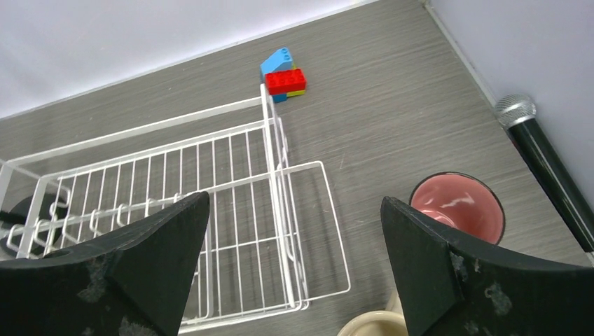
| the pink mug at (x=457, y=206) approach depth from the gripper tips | 0.078 metres |
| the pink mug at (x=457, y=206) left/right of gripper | right |
